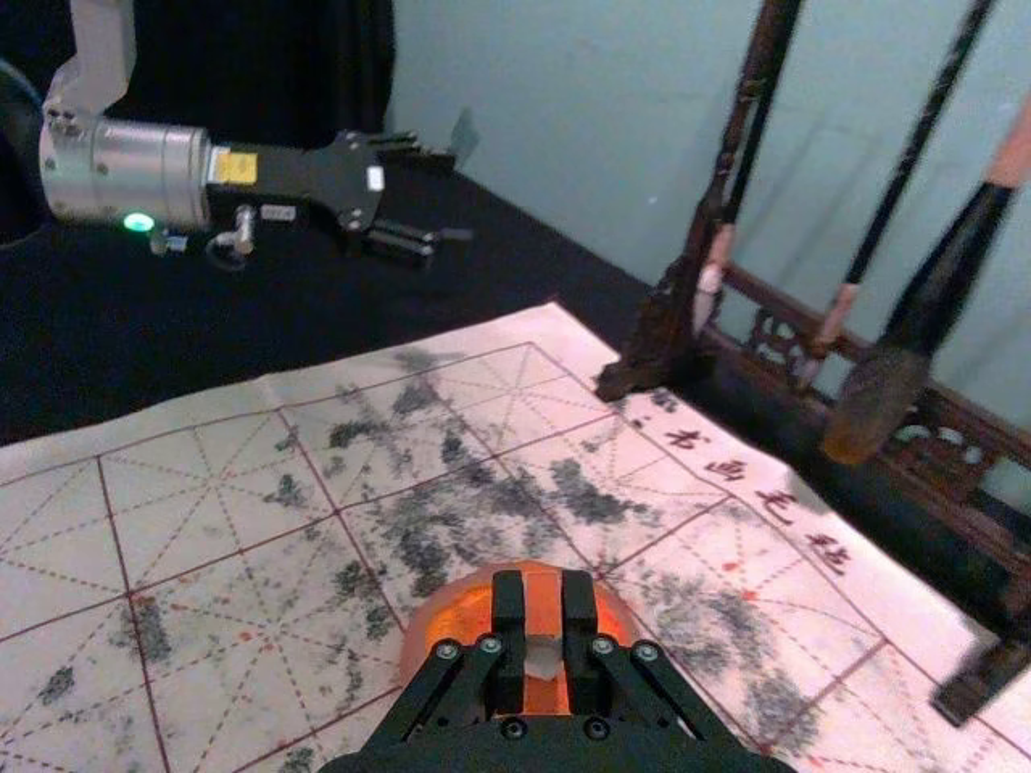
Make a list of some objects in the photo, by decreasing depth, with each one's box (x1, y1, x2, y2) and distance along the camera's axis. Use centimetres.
- calligraphy brush: [693, 2, 801, 335], 38.3 cm
- wooden brush stand: [598, 261, 1031, 725], 30.1 cm
- calligraphy brush: [822, 95, 1031, 464], 28.9 cm

